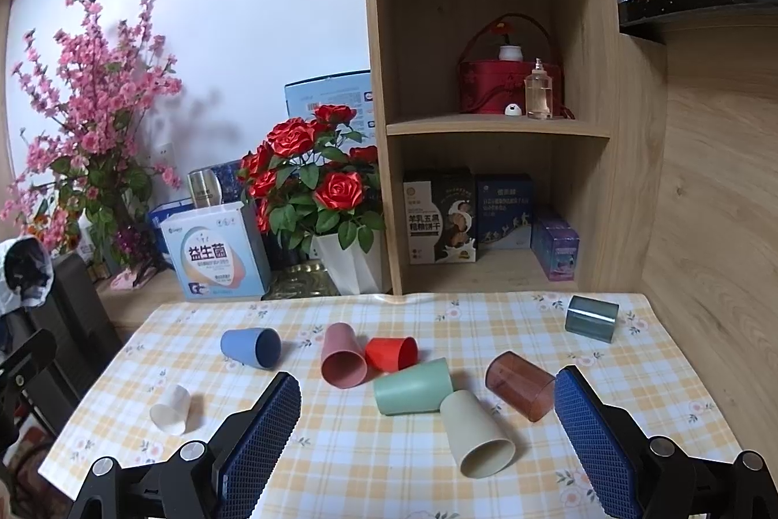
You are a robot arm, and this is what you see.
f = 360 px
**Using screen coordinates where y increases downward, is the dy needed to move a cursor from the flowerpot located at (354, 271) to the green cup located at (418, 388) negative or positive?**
Positive

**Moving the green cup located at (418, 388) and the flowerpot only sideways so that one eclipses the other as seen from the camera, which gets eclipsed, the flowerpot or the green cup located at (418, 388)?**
The flowerpot

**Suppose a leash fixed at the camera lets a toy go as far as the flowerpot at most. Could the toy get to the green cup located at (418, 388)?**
Yes

